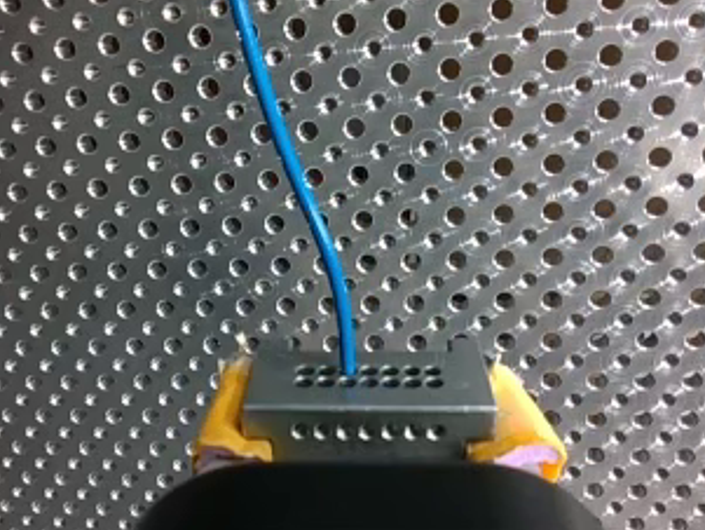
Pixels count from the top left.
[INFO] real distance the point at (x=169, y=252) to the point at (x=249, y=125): 73 millimetres.
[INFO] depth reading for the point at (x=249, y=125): 302 millimetres.
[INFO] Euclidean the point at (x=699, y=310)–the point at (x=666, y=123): 82 millimetres.
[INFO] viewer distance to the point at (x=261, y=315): 333 millimetres.
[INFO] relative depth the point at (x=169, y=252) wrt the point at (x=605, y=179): 44 millimetres.
